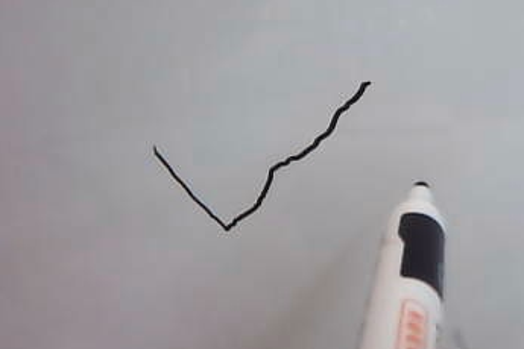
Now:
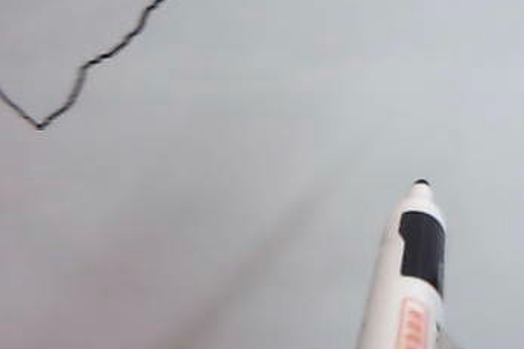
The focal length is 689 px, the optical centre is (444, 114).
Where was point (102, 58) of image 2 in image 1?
[291, 160]
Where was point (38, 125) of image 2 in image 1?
[226, 226]
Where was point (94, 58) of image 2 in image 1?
[284, 160]
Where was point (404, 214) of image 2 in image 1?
on the gripper
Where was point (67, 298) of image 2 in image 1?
out of view
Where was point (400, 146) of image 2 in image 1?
out of view
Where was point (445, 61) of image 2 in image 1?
out of view
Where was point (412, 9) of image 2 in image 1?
out of view
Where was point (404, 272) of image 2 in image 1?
on the gripper
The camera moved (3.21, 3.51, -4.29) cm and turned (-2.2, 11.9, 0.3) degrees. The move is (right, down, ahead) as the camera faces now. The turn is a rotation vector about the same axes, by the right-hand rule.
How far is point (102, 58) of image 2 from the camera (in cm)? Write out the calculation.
Same point in image 1: (291, 160)
Lens distortion: small
Corrected for the turn = (291, 160) rotated by (2.2, -11.9, -0.3) degrees = (132, 137)
Parallax in y = 137 - 58 = 79 px
Pixels from centre = 137 - 114 = 23 px
Depth = (focal length × move down - pixels from centre × move ahead) / parallax = (689 × 3.51 - 23 × (-4.29)) / 79 = (2418.39 - (-98.67)) / 79 = 2517.06 / 79 = 31.9 cm
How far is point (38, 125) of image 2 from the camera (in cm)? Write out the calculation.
Same point in image 1: (226, 226)
Lens distortion: small
Corrected for the turn = (226, 226) rotated by (2.2, -11.9, -0.3) degrees = (57, 210)
Parallax in y = 210 - 125 = 85 px
Pixels from centre = 210 - 114 = 96 px
Depth = (focal length × move down - pixels from centre × move ahead) / parallax = (689 × 3.51 - 96 × (-4.29)) / 85 = (2418.39 - (-411.84)) / 85 = 2830.23 / 85 = 33.3 cm
